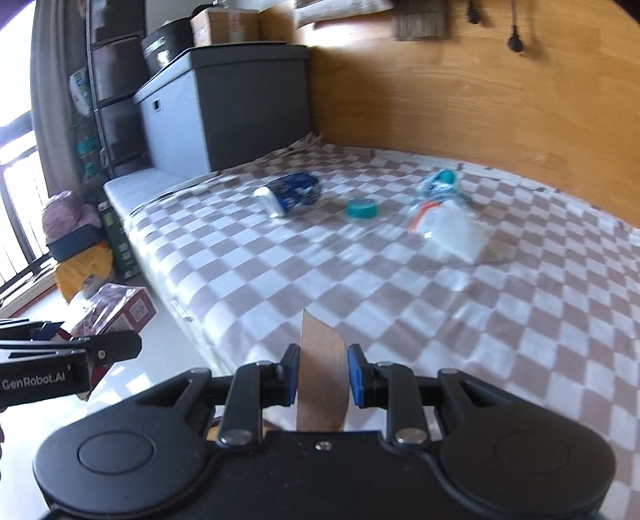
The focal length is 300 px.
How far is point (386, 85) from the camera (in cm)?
61.9
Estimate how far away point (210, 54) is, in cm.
51.2
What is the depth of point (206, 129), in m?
0.614
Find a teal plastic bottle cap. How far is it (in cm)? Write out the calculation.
Location: (359, 208)
Endpoints: (346, 208), (377, 208)
Span in pixels = 377 - 346 = 31 px
True span ≈ 4.8 cm
Depth = focal length × true span / span in pixels = 300 × 4.8 / 31 = 46.5 cm
